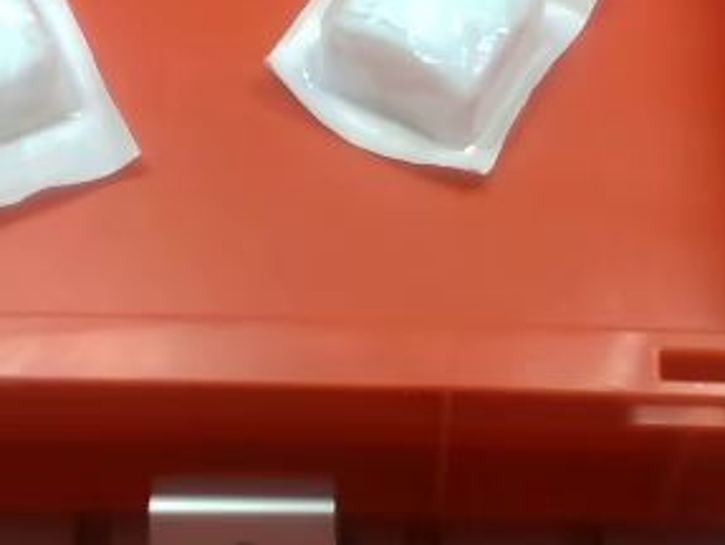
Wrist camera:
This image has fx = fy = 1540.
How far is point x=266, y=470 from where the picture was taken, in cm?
34.2cm

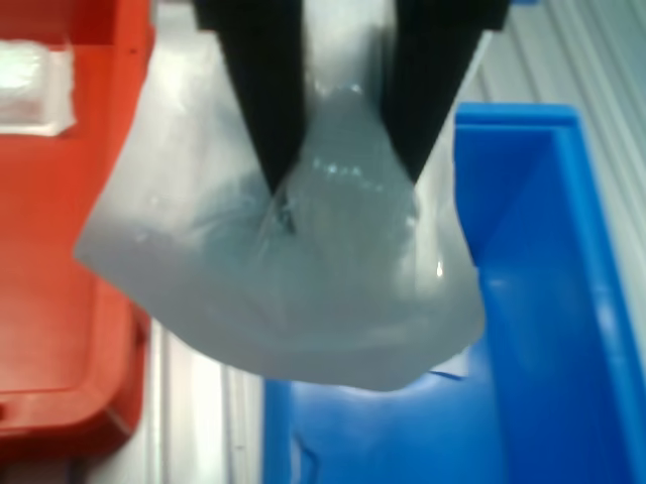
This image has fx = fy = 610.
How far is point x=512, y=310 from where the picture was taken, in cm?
34.4cm

